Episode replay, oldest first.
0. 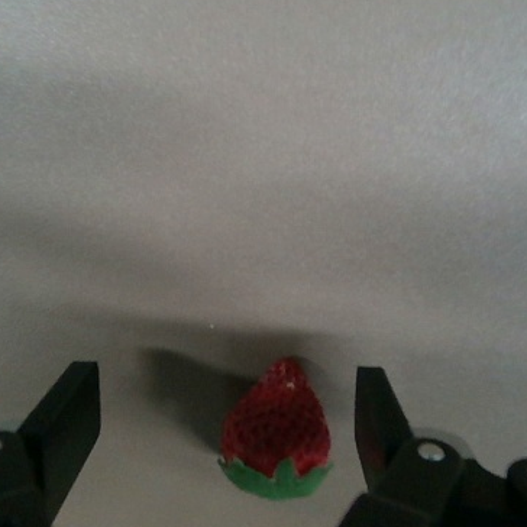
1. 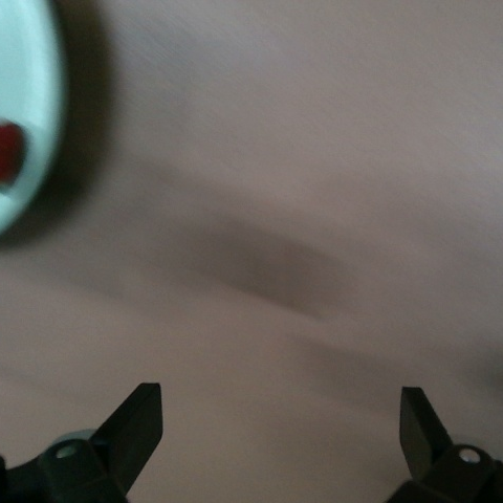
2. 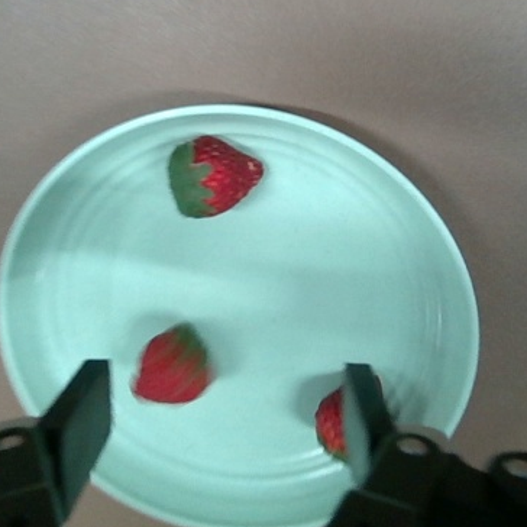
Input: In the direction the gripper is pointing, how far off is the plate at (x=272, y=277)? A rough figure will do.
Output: 83 mm
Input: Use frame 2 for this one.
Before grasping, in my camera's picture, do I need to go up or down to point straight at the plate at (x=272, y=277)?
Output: up
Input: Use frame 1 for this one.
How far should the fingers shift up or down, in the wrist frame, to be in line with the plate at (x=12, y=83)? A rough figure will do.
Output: up: 143 mm
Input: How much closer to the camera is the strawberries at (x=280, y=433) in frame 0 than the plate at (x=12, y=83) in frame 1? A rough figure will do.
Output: 39 mm
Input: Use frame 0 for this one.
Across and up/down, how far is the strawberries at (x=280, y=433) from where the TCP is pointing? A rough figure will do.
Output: right: 15 mm, down: 3 mm
